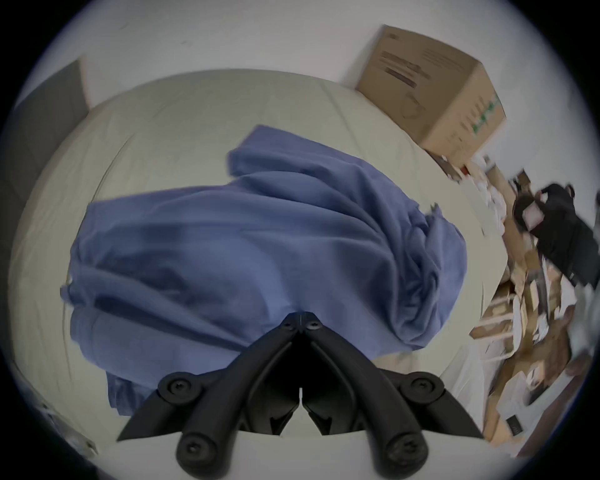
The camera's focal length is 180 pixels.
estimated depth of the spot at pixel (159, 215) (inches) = 6.4
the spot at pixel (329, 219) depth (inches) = 7.7
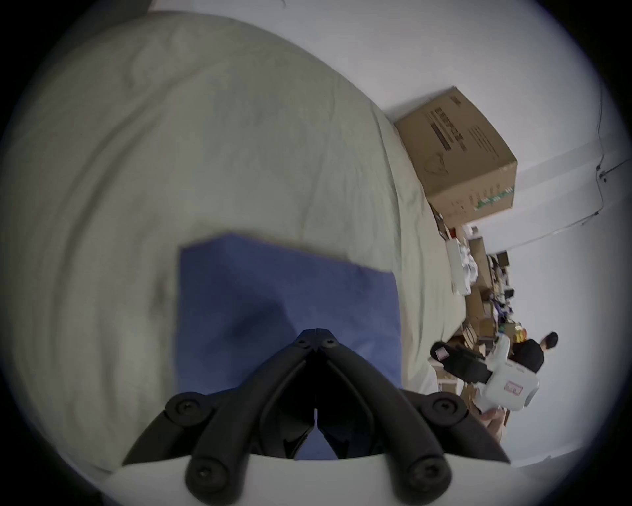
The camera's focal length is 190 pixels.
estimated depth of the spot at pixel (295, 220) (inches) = 7.7
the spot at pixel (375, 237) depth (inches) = 11.7
